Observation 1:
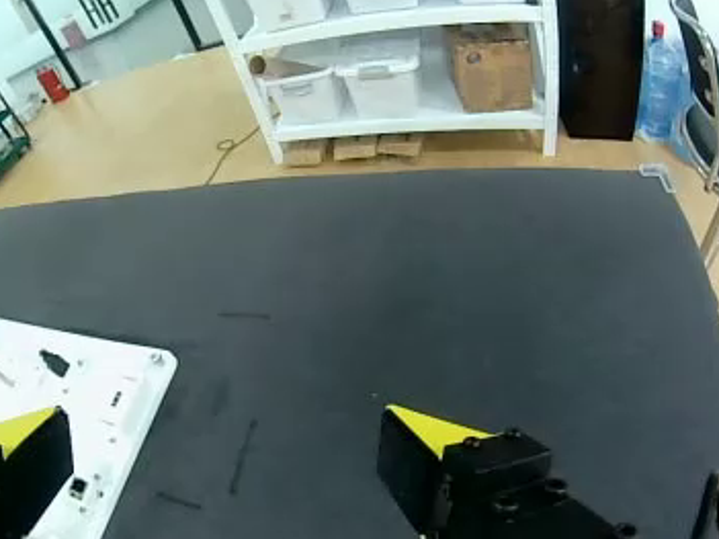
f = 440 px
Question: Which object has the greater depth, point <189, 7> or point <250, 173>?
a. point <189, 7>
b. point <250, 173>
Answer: a

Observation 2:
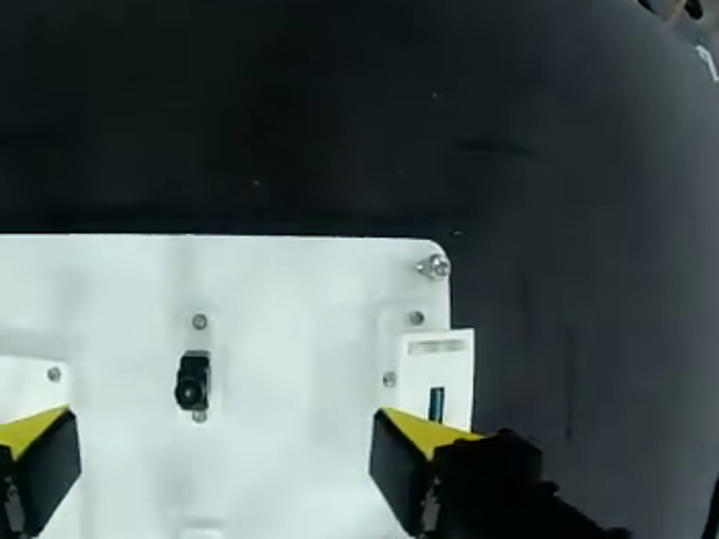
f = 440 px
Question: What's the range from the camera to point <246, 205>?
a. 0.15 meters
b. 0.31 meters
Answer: a

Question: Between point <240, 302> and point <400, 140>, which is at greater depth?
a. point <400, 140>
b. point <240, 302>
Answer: a

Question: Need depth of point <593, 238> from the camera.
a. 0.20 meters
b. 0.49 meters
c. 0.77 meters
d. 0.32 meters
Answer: a

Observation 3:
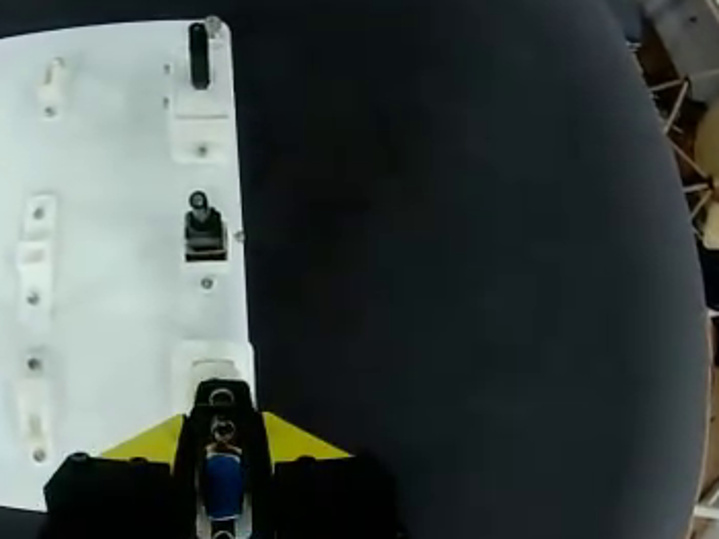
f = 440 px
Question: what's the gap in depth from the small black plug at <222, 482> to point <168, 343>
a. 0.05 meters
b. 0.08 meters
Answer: b

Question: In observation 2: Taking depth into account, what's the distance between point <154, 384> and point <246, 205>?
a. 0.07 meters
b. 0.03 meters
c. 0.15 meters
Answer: a

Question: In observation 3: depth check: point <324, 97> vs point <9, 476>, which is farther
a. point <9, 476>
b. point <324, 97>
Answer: b

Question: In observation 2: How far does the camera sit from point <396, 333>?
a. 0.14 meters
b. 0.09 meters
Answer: a

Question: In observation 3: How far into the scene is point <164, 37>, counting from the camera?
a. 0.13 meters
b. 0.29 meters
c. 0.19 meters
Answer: c

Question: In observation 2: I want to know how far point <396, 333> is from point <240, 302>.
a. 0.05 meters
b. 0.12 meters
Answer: a

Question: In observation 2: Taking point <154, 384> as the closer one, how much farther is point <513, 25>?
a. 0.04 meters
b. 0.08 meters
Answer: b

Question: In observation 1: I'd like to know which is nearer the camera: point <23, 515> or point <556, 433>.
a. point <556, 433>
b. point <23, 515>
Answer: b

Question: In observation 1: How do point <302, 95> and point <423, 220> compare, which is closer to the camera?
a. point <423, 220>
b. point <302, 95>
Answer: a

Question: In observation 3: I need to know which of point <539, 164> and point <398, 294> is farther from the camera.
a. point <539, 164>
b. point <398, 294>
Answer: a

